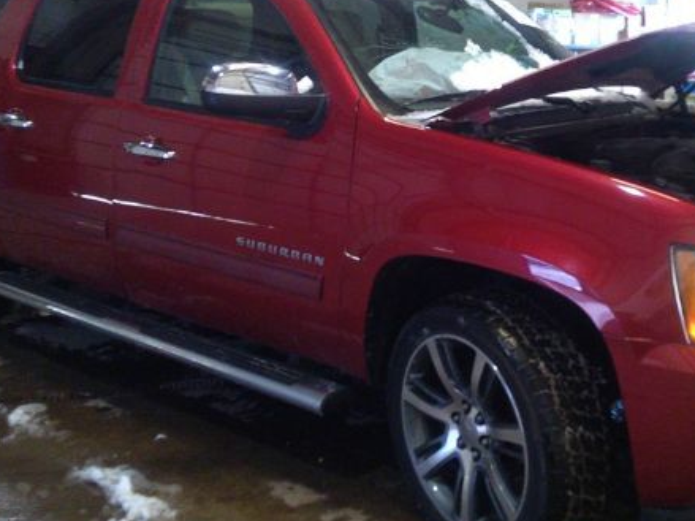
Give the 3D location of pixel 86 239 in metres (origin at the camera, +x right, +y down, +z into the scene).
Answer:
(-0.99, -0.08, 3.71)

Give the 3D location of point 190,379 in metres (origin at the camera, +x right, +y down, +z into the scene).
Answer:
(-0.64, 0.48, 4.07)

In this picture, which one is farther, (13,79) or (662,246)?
(13,79)

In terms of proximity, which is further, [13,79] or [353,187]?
[13,79]

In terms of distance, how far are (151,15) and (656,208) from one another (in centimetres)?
202

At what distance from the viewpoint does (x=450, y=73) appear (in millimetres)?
3182

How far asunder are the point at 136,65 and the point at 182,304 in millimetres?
869

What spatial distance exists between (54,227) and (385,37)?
1567 mm

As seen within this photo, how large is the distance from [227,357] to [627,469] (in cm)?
135

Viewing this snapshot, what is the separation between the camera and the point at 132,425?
3645mm

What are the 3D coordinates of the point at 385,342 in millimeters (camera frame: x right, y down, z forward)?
(118, 247, 2921)

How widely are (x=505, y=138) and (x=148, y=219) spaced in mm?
1398

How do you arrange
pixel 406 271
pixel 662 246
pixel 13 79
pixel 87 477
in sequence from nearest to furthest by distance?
pixel 662 246
pixel 406 271
pixel 87 477
pixel 13 79

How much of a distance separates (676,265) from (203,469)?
1.80 m

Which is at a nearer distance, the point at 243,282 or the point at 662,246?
the point at 662,246

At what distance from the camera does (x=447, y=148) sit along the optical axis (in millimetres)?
2578

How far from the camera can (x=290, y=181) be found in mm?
2929

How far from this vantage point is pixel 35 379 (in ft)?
13.5

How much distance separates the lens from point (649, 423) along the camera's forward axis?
7.50 feet

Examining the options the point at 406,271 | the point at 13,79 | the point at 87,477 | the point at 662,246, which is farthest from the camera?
the point at 13,79

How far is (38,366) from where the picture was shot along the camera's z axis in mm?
4254

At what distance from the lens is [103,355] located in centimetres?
438

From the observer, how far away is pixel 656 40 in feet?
8.13
